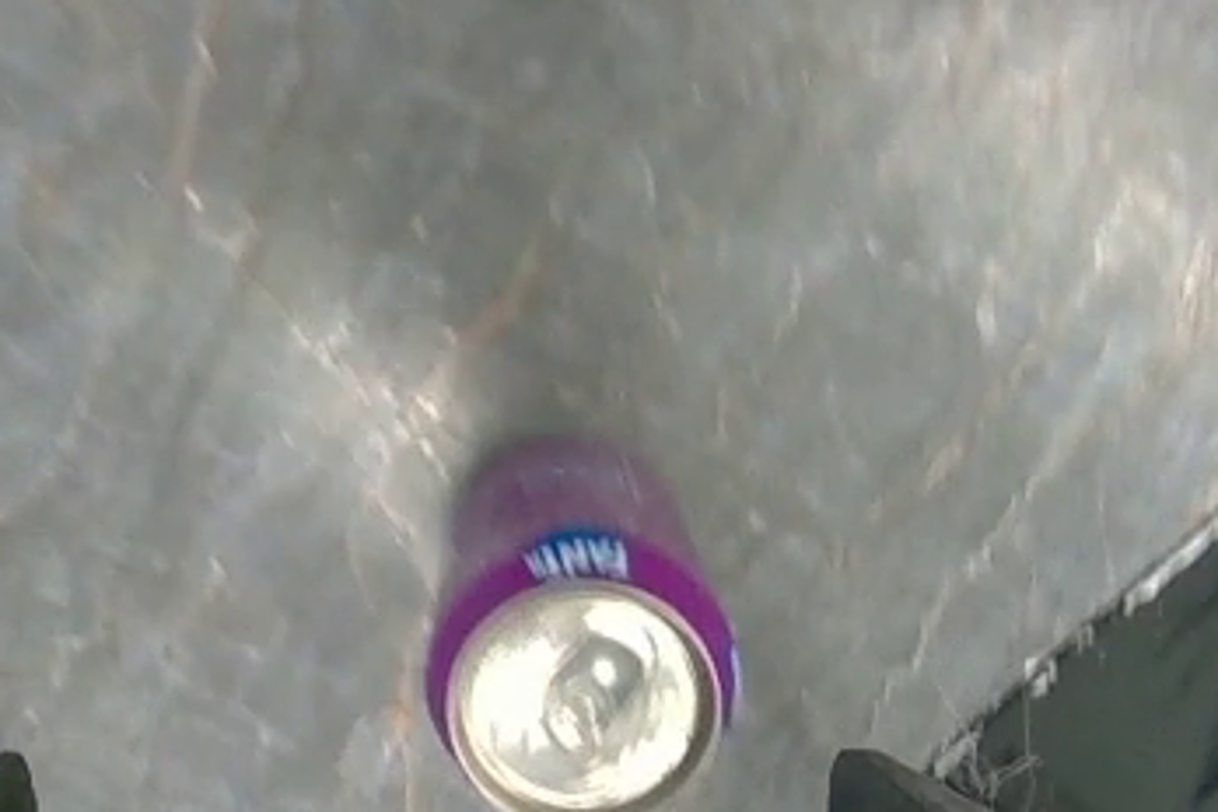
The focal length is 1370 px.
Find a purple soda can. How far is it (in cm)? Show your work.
Location: (582, 673)
Opposite edges: (435, 633), (733, 633)
Apparent span = 733 - 435 = 298 px
Real span ≈ 6.0 cm
Depth = focal length · real span / apparent span = 1370 · 6.0 / 298 = 27.6 cm
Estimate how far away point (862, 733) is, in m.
0.392
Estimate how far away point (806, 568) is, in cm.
37.7
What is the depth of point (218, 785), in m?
0.406
